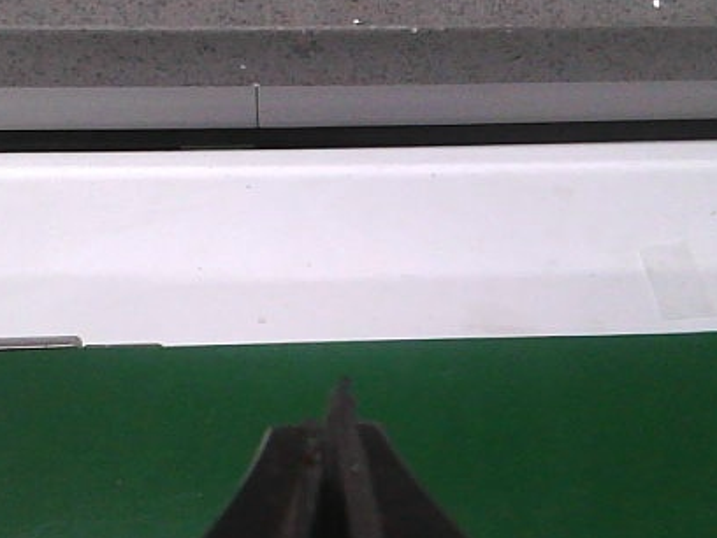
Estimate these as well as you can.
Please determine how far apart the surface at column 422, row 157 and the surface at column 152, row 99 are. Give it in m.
0.16 m

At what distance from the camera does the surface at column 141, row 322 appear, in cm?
44 cm

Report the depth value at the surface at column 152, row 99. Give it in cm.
47 cm

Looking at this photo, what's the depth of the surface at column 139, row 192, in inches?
19 in

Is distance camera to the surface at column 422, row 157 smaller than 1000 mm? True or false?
true

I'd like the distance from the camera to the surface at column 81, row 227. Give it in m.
0.47 m

